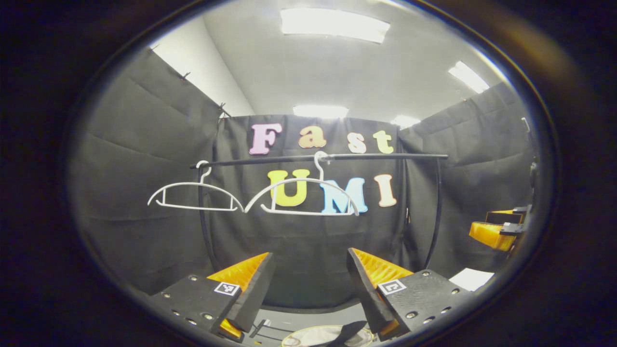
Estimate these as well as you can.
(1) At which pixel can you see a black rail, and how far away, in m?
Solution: <324, 158>, 0.46 m
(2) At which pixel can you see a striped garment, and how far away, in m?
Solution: There isn't a striped garment in this view.
